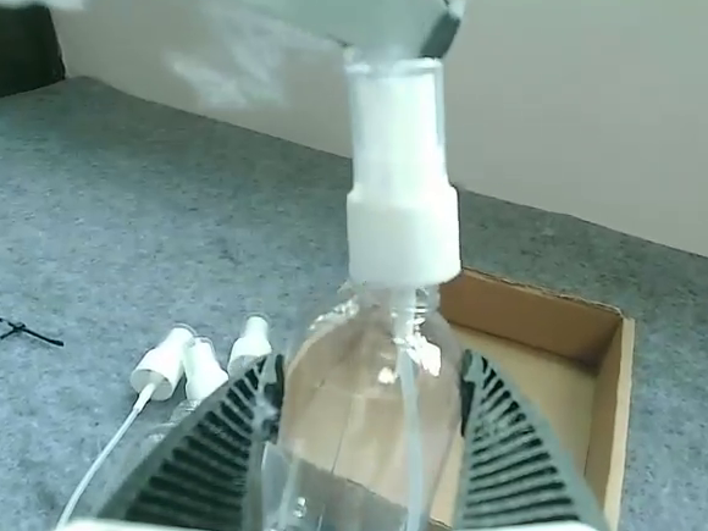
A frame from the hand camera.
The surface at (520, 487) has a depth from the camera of 0.090 meters.
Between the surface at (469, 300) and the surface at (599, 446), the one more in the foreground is the surface at (599, 446).
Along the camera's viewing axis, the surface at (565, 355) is 0.320 meters out.
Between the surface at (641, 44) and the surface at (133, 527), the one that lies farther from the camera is the surface at (641, 44).
